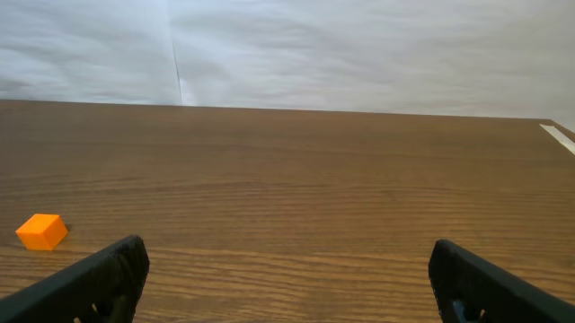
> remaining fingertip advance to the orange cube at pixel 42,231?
14.8 centimeters
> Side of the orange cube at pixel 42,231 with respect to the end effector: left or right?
Left
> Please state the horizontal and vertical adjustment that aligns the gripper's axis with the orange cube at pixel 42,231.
Left 24.8 centimeters and down 12.5 centimeters
